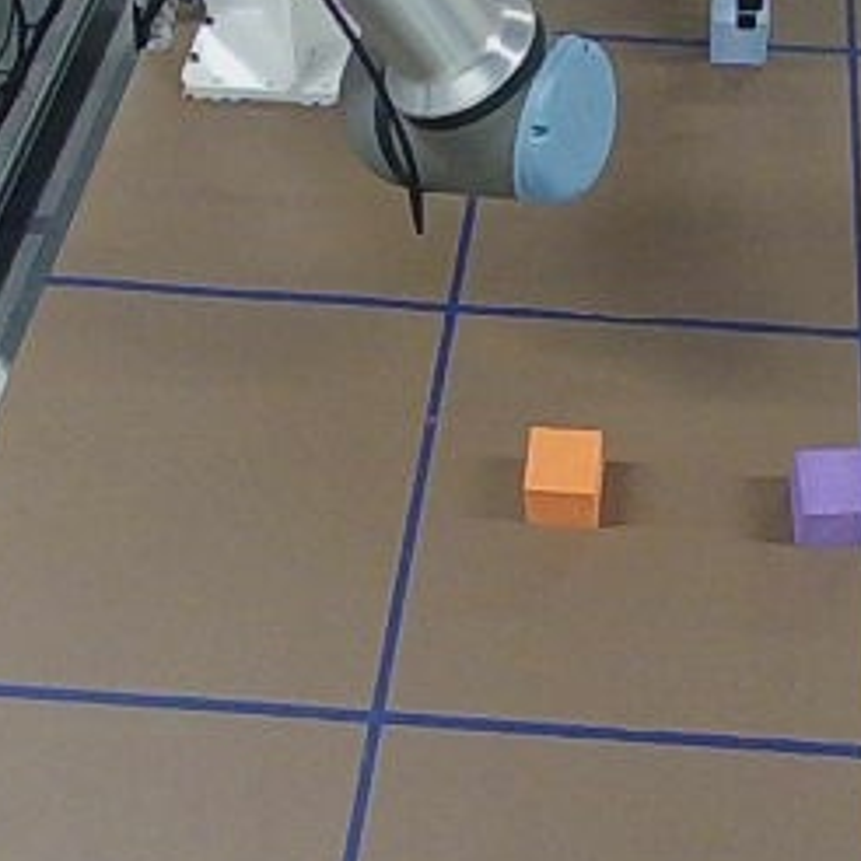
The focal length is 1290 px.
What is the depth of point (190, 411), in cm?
118.3
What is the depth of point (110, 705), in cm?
102.5
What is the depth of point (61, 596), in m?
1.075
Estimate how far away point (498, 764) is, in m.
0.996
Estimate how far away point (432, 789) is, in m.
0.985
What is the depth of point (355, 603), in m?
1.071
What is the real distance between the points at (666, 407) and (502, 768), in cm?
35.5
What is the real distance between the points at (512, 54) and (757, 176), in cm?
54.6
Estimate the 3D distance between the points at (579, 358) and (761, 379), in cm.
17.1
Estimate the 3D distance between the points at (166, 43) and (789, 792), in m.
1.045
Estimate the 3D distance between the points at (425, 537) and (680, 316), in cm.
32.4
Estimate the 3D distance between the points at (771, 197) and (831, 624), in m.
0.466
